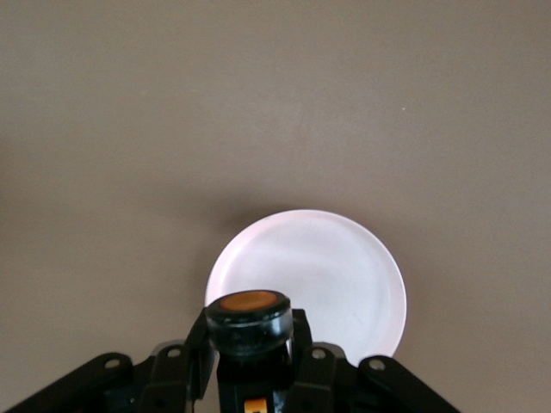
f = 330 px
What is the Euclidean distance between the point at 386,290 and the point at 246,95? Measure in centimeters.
22.0 cm
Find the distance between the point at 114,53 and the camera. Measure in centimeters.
30.9 cm
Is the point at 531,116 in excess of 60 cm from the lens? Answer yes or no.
No
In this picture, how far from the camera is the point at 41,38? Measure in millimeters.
312 mm
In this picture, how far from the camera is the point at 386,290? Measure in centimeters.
30.5 cm
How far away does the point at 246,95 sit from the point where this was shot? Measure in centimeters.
30.6 cm
